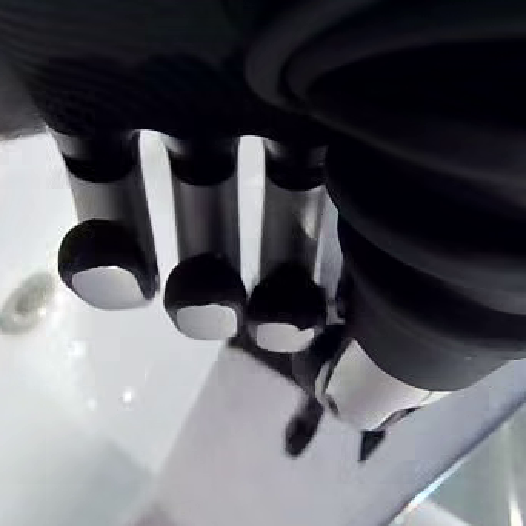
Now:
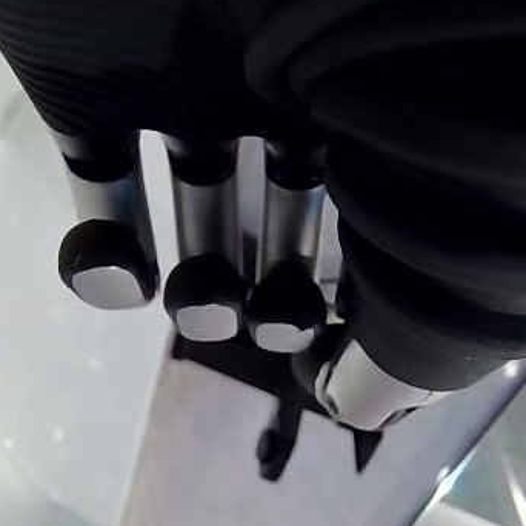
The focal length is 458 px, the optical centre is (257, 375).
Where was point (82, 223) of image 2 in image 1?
on the gripper
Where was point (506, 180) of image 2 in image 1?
on the gripper
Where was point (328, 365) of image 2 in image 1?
on the gripper
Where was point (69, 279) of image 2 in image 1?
on the gripper
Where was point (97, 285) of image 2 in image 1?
on the gripper
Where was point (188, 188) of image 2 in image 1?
on the gripper
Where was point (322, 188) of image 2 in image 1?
on the gripper
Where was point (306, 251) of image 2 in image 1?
on the gripper
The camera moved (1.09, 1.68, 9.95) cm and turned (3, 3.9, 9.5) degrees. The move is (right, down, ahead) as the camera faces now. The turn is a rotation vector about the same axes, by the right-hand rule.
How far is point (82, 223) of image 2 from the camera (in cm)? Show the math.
Match in image 1: it moves with the camera, so can't triangulate
Depth by eye ≈ 10.4 cm
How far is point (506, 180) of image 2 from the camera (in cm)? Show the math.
Match in image 1: it moves with the camera, so can't triangulate
Depth by eye ≈ 4.8 cm
